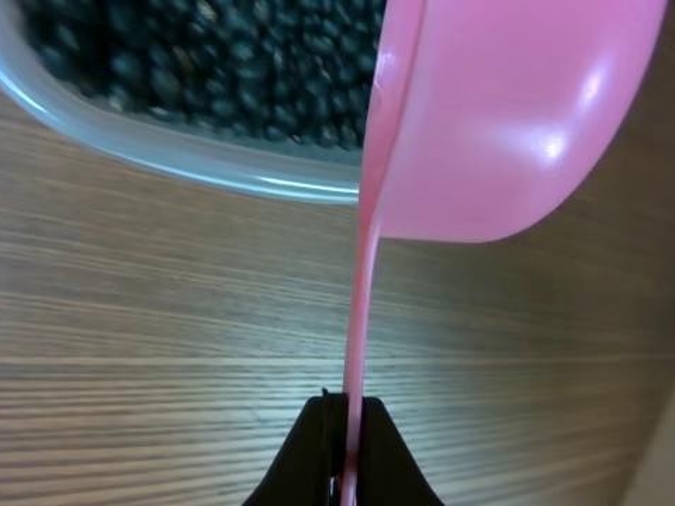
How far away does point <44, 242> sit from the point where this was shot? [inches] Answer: Looking through the camera, point <44, 242> is about 7.2 in away.
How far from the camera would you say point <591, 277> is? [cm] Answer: The depth of point <591, 277> is 33.6 cm.
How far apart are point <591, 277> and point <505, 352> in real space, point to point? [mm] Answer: The vector from point <591, 277> to point <505, 352> has a length of 89 mm.
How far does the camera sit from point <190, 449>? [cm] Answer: The estimated depth of point <190, 449> from the camera is 24.1 cm.
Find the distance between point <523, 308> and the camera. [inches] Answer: Point <523, 308> has a depth from the camera of 12.4 in.
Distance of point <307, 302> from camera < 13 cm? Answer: nope
